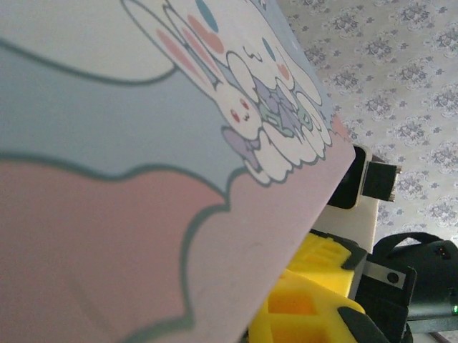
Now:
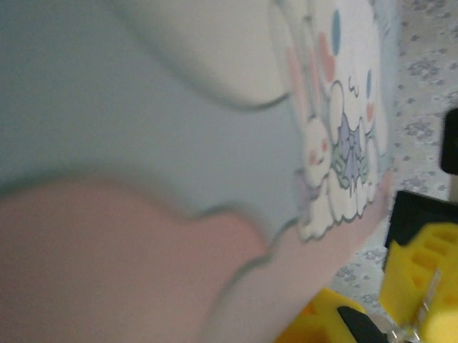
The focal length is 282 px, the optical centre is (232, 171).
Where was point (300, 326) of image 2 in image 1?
on the gripper
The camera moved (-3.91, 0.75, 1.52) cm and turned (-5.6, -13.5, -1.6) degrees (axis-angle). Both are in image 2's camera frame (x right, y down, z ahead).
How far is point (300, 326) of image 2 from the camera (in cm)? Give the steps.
Same point in image 1: it moves with the camera, so can't triangulate
Estimated depth ~ 5.8 cm
